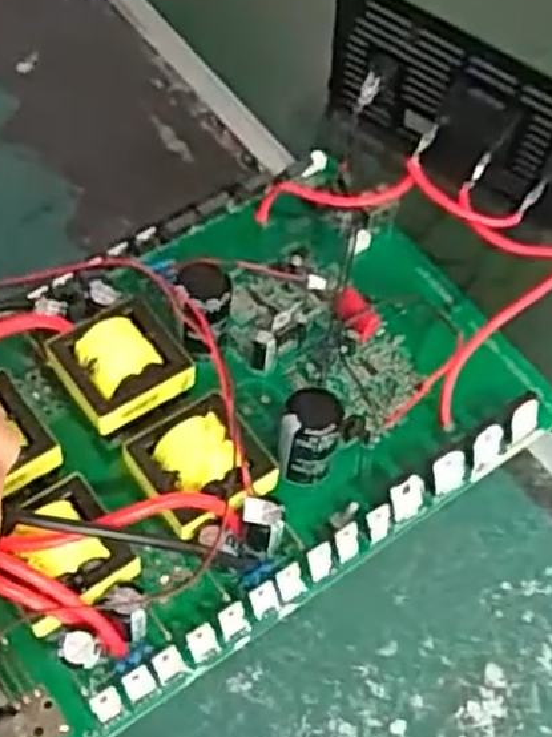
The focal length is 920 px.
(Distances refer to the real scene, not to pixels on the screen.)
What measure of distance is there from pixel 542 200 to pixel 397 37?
101 mm

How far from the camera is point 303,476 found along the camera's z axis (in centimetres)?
38.8

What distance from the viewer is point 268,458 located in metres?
0.37

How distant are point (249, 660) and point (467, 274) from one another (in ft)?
0.78

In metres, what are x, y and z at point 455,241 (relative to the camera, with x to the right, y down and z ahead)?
(0.089, -0.061, 0.478)

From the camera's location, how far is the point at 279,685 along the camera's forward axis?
35.6 centimetres

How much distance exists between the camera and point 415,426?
1.373 feet

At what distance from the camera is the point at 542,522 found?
402 mm

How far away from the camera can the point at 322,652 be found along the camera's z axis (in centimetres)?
36.5

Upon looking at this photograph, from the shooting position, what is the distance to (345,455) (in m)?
0.40

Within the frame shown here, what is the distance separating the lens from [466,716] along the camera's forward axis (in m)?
0.35

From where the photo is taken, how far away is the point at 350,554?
37.3 centimetres

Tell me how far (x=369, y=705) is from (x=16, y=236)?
0.28 m

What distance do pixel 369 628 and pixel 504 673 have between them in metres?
0.06

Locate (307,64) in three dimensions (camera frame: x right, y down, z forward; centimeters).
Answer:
(5.3, -51.2, 167.9)

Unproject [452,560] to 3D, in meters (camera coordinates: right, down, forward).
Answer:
(0.076, 0.083, 0.390)

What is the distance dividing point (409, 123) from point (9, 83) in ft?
0.70

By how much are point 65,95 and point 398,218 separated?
0.631 ft
